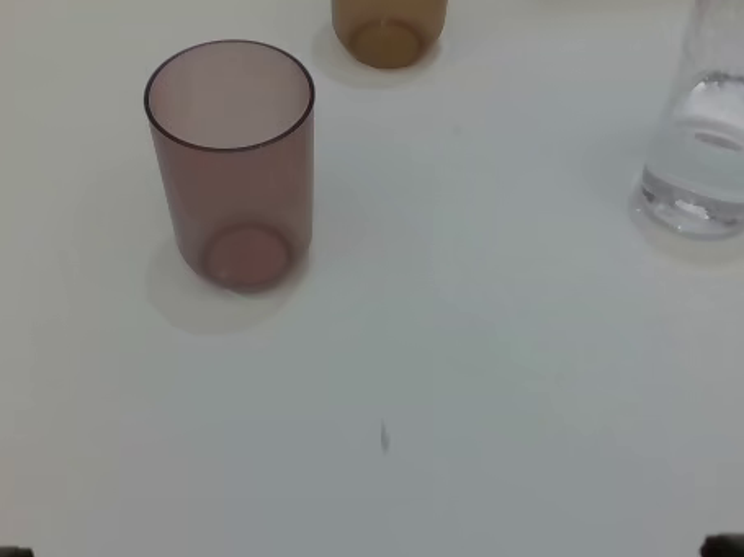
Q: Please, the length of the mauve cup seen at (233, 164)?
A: 4.1 inches
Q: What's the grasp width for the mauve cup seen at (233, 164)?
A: 2.4 inches
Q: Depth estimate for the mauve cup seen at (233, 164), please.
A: 14.8 inches
